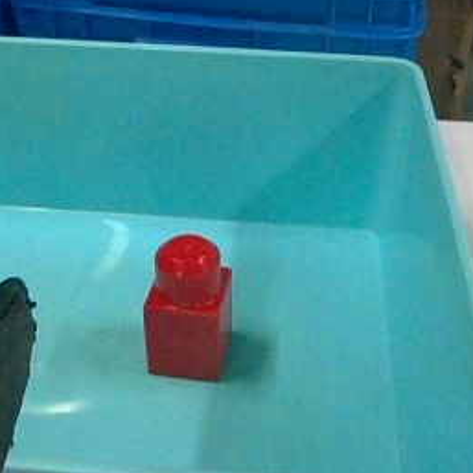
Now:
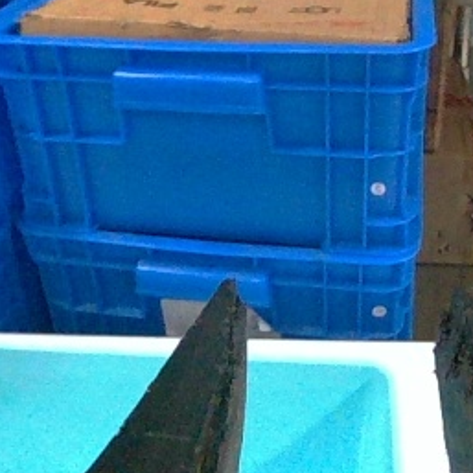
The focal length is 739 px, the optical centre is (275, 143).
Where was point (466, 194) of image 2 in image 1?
[448, 54]
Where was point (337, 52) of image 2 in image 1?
out of view
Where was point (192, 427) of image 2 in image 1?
on the gripper
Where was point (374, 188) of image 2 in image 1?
out of view
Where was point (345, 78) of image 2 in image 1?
out of view
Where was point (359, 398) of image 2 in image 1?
[382, 96]
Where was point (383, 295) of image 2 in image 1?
hidden
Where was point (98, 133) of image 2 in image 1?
out of view
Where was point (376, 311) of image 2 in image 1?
hidden
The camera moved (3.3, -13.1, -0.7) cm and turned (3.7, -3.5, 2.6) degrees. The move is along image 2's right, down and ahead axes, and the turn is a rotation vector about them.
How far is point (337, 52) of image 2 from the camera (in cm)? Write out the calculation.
In image 1: out of view, so can't triangulate
Depth ≈ 47.0 cm
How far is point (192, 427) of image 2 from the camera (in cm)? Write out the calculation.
In image 1: it moves with the camera, so can't triangulate
Depth ≈ 7.3 cm
